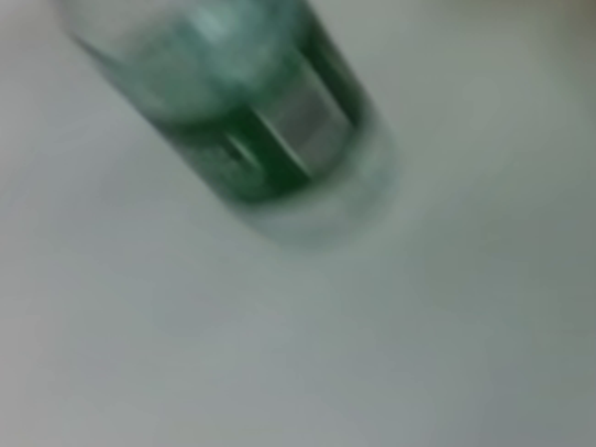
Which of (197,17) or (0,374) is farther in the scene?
(0,374)

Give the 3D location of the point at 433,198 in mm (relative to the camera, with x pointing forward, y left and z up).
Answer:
(365, -45, 8)

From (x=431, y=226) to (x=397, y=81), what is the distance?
7.1cm

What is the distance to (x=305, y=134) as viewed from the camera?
1.077 feet

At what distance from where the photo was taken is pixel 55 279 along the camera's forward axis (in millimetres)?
421

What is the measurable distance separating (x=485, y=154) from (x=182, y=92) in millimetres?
112

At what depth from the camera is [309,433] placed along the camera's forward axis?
1.100 feet

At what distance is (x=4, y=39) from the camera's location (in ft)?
1.742

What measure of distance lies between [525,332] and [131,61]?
0.136 meters

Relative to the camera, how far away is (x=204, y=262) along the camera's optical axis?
0.394 m

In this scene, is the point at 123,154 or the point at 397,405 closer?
the point at 397,405

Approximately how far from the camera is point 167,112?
313 mm

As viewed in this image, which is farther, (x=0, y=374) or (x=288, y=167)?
(x=0, y=374)

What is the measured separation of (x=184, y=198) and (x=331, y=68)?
0.356ft

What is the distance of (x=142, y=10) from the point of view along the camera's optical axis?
0.292 metres

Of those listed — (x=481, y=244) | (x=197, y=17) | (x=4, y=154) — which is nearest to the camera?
(x=197, y=17)

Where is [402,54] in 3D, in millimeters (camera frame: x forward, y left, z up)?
(412, -39, 64)

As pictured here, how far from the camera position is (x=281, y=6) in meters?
0.306

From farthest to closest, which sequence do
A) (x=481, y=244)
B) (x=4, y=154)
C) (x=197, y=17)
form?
(x=4, y=154) → (x=481, y=244) → (x=197, y=17)

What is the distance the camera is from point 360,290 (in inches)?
14.05

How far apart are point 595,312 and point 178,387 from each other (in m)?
0.137

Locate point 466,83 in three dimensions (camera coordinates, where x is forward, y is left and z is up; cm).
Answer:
(38.9, -6.0, 5.0)

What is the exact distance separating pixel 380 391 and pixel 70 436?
0.108 metres
